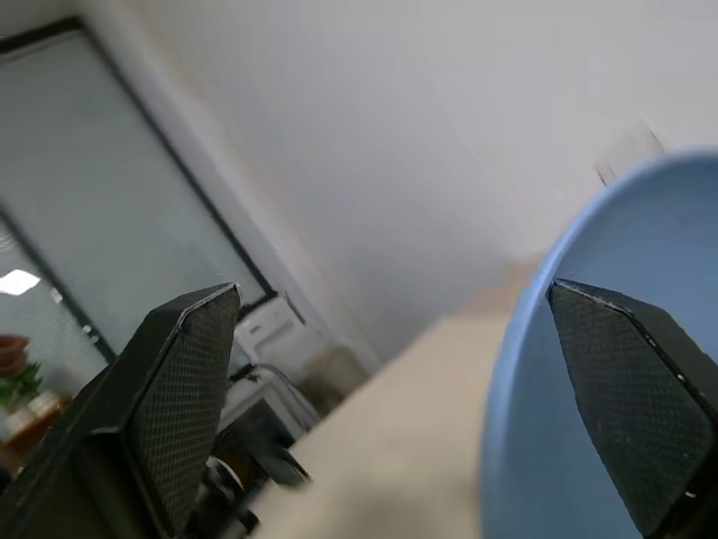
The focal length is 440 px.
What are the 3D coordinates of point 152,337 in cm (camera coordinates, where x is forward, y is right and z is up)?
(7.0, -3.1, -1.1)

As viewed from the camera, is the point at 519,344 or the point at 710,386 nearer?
the point at 710,386

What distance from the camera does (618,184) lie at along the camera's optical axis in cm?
10.5

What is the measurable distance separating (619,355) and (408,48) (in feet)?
2.656

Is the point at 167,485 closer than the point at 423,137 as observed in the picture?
Yes

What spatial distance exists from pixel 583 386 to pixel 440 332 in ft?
2.341

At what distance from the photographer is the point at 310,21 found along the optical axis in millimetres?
913

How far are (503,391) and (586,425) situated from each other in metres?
0.017

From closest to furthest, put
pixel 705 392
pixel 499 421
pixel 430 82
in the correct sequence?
pixel 705 392 < pixel 499 421 < pixel 430 82

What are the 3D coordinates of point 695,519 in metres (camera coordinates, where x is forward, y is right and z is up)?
(0.063, 0.049, -0.036)

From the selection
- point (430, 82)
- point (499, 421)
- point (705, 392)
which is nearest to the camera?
point (705, 392)

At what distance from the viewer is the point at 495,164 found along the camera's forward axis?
775 mm

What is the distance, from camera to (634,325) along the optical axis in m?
0.073

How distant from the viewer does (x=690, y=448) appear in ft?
0.202

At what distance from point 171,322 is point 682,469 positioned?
80 millimetres

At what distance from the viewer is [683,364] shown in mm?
64

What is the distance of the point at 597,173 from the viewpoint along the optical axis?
642mm

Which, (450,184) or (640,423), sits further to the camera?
(450,184)

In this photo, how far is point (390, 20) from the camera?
2.534ft

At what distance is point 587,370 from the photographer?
3.43 inches

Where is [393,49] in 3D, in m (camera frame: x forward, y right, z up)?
(0.801, 0.075, 0.397)

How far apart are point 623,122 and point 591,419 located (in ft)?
2.018
